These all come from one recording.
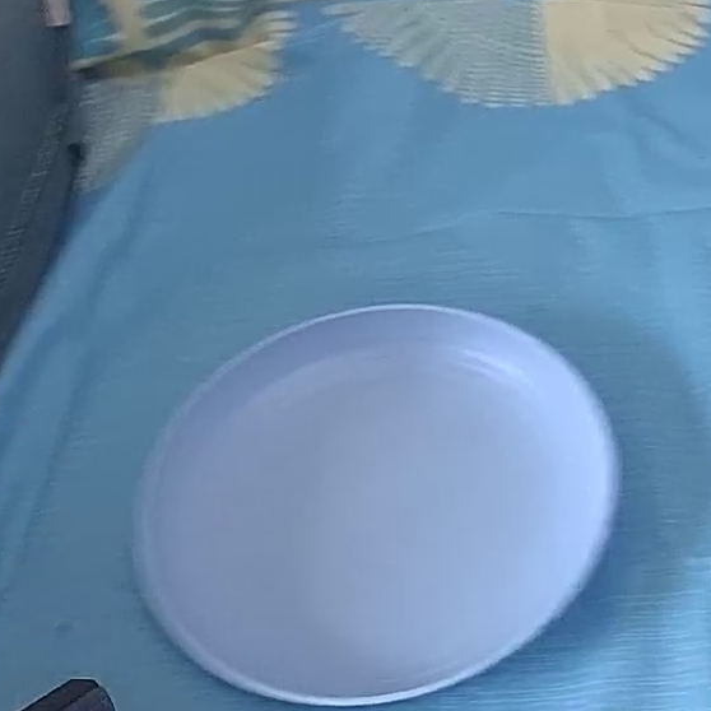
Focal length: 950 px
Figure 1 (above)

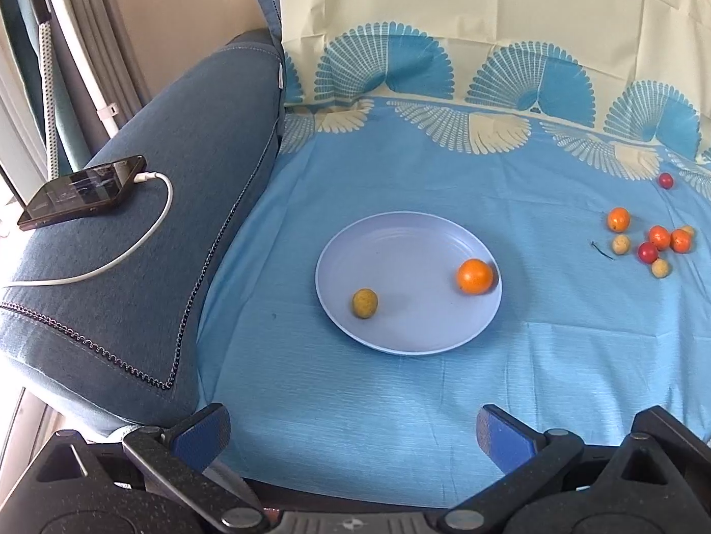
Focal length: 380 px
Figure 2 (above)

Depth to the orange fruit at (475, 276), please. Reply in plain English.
Its depth is about 15.0 inches.
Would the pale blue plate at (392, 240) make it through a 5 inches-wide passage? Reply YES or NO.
NO
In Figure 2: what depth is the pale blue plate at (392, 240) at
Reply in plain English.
Roughly 17.6 inches.
